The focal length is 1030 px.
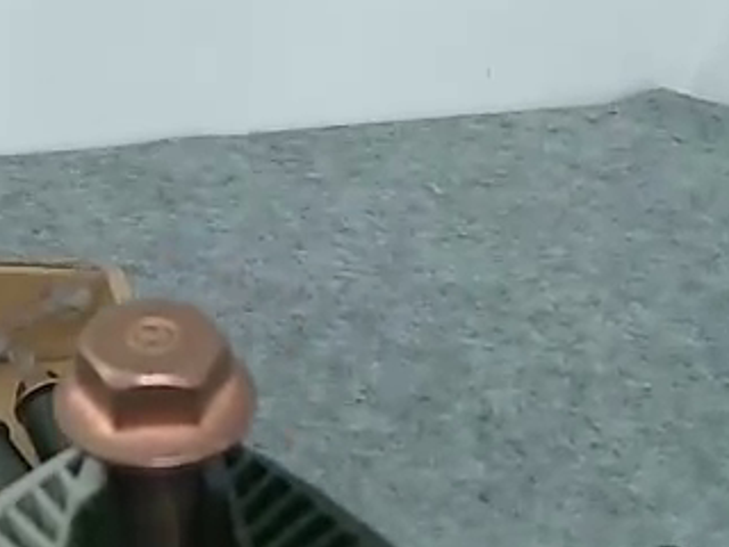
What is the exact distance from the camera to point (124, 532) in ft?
0.392

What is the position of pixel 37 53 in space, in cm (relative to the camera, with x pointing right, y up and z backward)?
(-13.8, 9.3, -42.6)

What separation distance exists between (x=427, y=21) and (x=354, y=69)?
0.044 m

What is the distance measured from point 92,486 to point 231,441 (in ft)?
0.053

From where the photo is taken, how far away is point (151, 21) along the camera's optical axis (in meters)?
0.445

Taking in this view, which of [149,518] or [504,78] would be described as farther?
[504,78]

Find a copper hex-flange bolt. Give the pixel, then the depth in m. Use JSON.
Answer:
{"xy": [158, 381], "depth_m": 0.106}

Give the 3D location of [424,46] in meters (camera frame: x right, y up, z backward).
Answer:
(0.031, 0.118, -0.545)

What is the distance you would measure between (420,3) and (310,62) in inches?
2.49

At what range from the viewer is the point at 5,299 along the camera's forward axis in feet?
1.060

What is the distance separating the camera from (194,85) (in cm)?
47.9

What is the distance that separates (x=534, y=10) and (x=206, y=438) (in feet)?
1.635

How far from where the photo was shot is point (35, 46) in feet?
1.390

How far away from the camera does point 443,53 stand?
1.819 ft

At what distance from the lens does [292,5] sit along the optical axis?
481mm

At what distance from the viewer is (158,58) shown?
0.459m
